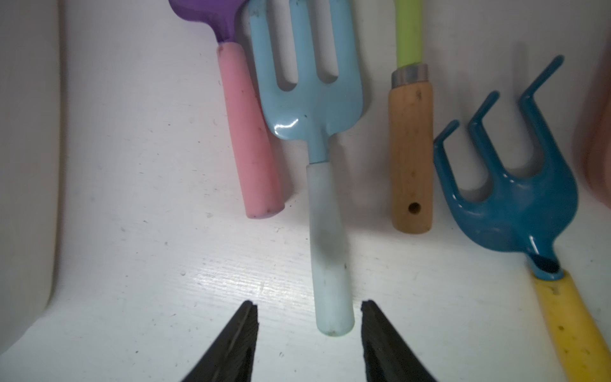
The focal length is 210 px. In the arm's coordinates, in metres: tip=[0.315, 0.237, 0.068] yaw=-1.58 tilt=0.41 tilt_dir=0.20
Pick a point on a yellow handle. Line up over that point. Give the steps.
Yellow handle: at (410, 98)
Spot straight below the gripper: (311, 271)
Error right in the picture ≈ 0.053 m
Error up in the picture ≈ 0.095 m
Picture right, in the arm's axes = (cos(yaw), sin(yaw)) = (cos(-1.58), sin(-1.58)) = (-0.009, -1.000)
Picture up, in the arm's axes = (-sin(yaw), cos(yaw)) = (1.000, -0.009)
Move = error right × picture right + error up × picture up = 0.053 × (-0.009, -1.000) + 0.095 × (1.000, -0.009) = (0.095, -0.054) m
Target = tip + move = (0.315, 0.237) + (0.095, -0.054) = (0.410, 0.183) m
Distance to move = √(0.095² + (-0.054)²) = 0.109 m
Already lined up (within 0.02 m)? 0.109 ≥ 0.02, so no
